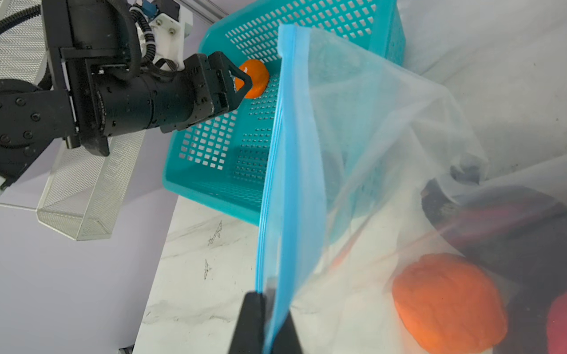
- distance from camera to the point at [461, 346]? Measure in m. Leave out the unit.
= 0.205
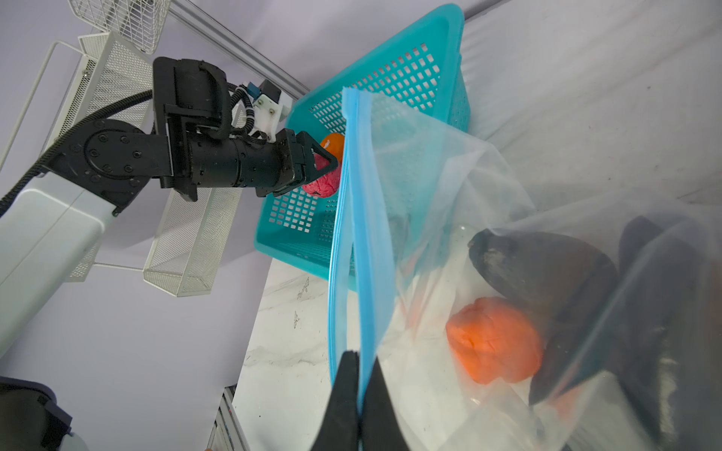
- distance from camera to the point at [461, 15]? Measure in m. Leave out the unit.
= 0.219
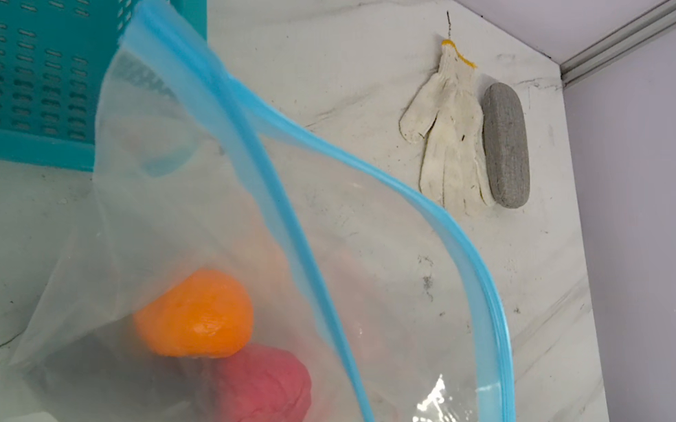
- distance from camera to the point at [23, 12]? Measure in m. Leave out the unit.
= 0.362
